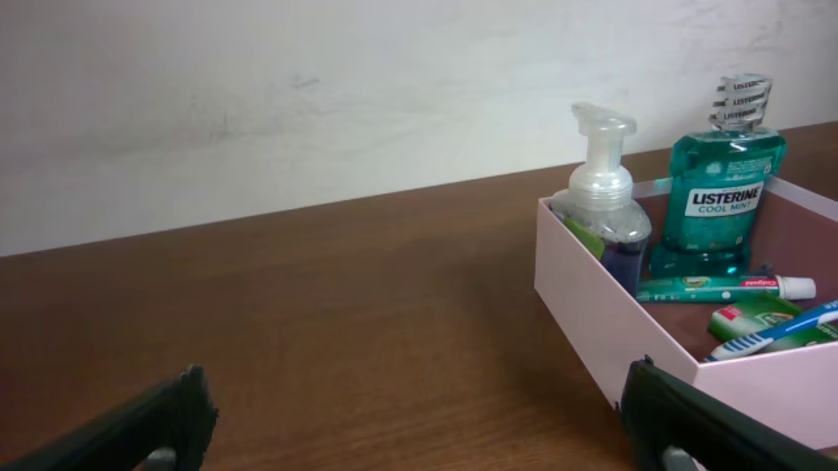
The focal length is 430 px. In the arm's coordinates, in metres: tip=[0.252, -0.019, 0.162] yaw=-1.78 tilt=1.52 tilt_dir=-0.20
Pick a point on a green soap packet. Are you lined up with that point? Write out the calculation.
Green soap packet: pixel (764, 312)
Going straight down, the gripper lands: below the image
Gap right in the image ≈ 0.234 m
Gap up in the image ≈ 0.173 m
Image right, in the arm's axes = (cos(yaw), sin(yaw)) = (cos(-1.78), sin(-1.78)) = (-0.208, -0.978)
Image up, in the arm's axes = (-sin(yaw), cos(yaw)) = (0.978, -0.208)
Move = gap right * image right + gap up * image up = 0.234 * (-0.208, -0.978) + 0.173 * (0.978, -0.208) = (0.121, -0.265) m
New position = tip + move = (0.252, -0.019) + (0.121, -0.265) = (0.373, -0.284) m
Distance to move = sqrt(0.121^2 + (-0.265)^2) = 0.291 m
Lined up (within 0.02 m)? 0.291 >= 0.02, so no
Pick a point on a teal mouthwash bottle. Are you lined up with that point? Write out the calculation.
Teal mouthwash bottle: pixel (726, 157)
Going straight down, the gripper lands: below the image
Gap right in the image ≈ 0.222 m
Gap up in the image ≈ 0.235 m
Image right, in the arm's axes = (cos(yaw), sin(yaw)) = (cos(-1.78), sin(-1.78)) = (-0.208, -0.978)
Image up, in the arm's axes = (-sin(yaw), cos(yaw)) = (0.978, -0.208)
Move = gap right * image right + gap up * image up = 0.222 * (-0.208, -0.978) + 0.235 * (0.978, -0.208) = (0.184, -0.266) m
New position = tip + move = (0.252, -0.019) + (0.184, -0.266) = (0.436, -0.285) m
Distance to move = sqrt(0.184^2 + (-0.266)^2) = 0.323 m
Lined up (within 0.02 m)? 0.323 >= 0.02, so no
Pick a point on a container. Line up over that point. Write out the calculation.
Container: pixel (778, 386)
Going straight down, the gripper lands: below the image
Gap right in the image ≈ 0.162 m
Gap up in the image ≈ 0.075 m
Image right, in the arm's axes = (cos(yaw), sin(yaw)) = (cos(-1.78), sin(-1.78)) = (-0.208, -0.978)
Image up, in the arm's axes = (-sin(yaw), cos(yaw)) = (0.978, -0.208)
Move = gap right * image right + gap up * image up = 0.162 * (-0.208, -0.978) + 0.075 * (0.978, -0.208) = (0.040, -0.174) m
New position = tip + move = (0.252, -0.019) + (0.040, -0.174) = (0.292, -0.193) m
Distance to move = sqrt(0.040^2 + (-0.174)^2) = 0.179 m
Lined up already (within 0.02 m)? 0.179 >= 0.02, so no
